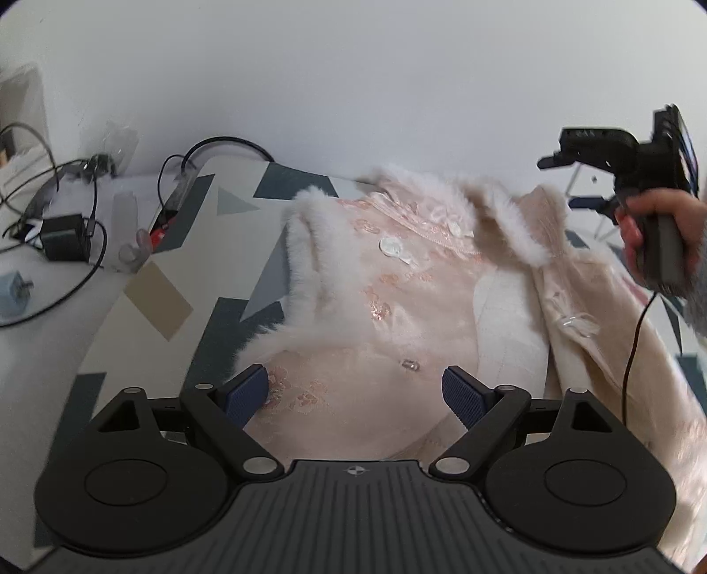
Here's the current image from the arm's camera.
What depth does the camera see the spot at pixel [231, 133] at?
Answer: 15 inches
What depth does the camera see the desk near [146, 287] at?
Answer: 10 inches
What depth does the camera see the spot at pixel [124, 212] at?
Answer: 12 inches
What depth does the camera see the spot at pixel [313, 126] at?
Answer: 16 inches
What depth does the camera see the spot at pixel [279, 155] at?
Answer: 17 inches
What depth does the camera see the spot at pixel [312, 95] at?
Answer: 15 inches
